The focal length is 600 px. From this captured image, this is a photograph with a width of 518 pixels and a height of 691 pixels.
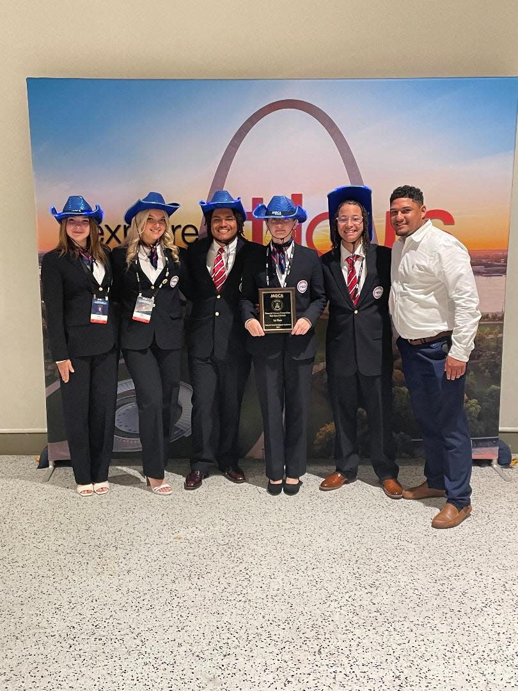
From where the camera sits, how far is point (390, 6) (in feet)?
13.0

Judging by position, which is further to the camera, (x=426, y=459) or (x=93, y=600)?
(x=426, y=459)

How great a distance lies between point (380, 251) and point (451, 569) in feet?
5.99

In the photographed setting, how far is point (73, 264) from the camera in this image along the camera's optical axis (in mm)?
3572

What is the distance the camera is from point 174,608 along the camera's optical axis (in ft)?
8.72

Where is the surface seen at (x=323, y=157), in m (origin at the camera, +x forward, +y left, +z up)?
(3.96, -0.43, 1.23)

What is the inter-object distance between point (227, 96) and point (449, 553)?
304 centimetres

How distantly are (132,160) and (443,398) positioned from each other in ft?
8.12

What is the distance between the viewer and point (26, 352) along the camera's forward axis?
4.36m

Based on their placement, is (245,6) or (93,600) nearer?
(93,600)

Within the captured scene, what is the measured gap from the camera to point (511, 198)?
3982mm

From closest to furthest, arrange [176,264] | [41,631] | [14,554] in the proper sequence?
[41,631] → [14,554] → [176,264]

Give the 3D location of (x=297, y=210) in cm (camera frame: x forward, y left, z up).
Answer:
(354, -22, 79)

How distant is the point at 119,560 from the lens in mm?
3043

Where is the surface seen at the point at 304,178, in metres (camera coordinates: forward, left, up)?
(3.98, -0.30, 1.11)

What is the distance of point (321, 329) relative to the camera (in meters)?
4.17

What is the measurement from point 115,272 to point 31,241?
0.92 meters

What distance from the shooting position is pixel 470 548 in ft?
10.3

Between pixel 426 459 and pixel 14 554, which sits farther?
pixel 426 459

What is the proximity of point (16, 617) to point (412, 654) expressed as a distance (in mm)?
1673

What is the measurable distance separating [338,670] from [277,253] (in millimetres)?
2257

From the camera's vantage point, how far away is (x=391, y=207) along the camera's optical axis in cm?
346

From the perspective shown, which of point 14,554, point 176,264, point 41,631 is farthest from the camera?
point 176,264
